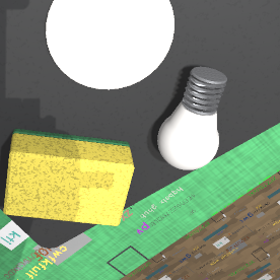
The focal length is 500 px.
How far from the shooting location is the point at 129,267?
18.99 inches

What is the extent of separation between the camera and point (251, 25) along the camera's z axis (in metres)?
0.366

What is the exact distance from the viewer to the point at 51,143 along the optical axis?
1.234ft

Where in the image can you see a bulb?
(194, 122)

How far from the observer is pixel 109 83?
0.370m

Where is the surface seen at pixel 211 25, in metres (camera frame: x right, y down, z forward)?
(0.049, -0.080, 0.362)

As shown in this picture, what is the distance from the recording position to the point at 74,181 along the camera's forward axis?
14.75 inches

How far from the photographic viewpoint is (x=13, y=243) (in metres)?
0.449

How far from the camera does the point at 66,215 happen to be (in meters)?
0.391

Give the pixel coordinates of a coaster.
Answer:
(110, 27)

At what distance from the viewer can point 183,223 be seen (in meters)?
0.461

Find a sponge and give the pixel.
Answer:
(67,178)
